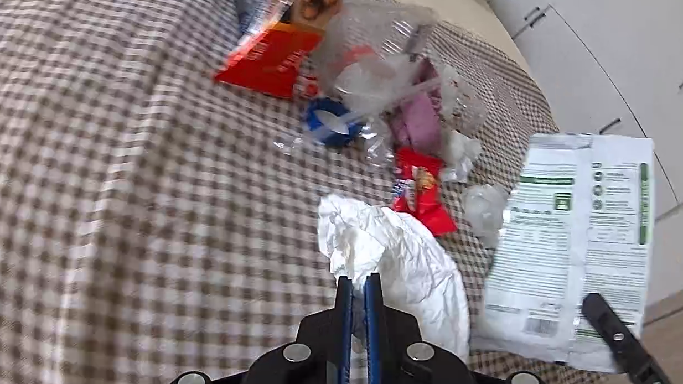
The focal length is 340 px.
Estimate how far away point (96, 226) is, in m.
0.15
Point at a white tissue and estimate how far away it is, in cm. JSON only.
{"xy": [362, 238], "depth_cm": 13.9}
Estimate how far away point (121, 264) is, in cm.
14.6
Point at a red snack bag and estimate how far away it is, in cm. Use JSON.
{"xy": [414, 195], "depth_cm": 32.5}
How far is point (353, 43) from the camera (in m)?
0.30
